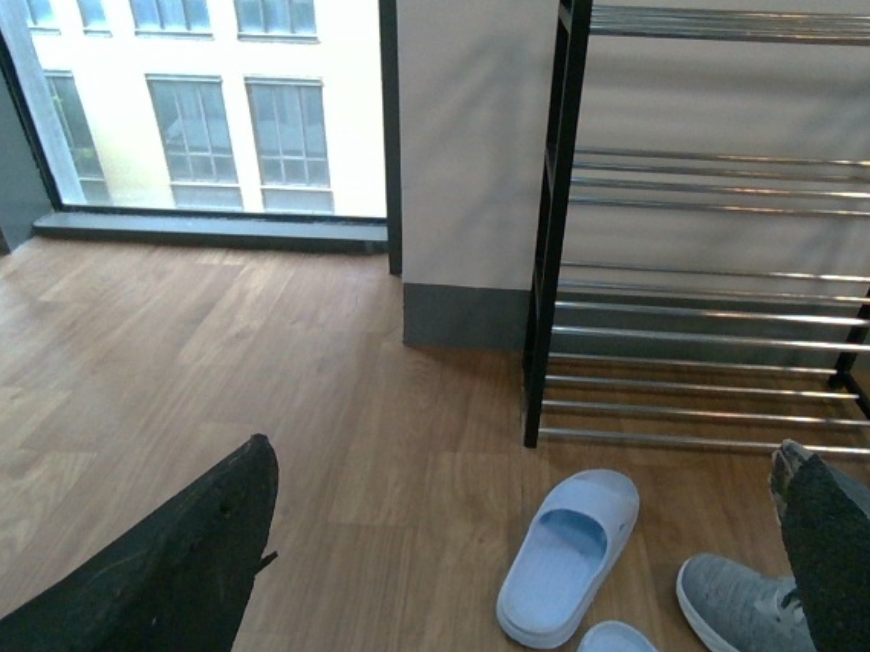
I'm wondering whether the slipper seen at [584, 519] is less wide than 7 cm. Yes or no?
no
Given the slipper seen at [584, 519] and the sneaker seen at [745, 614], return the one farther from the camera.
It's the slipper.
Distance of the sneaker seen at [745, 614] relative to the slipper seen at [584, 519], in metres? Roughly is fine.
About 0.17 m.
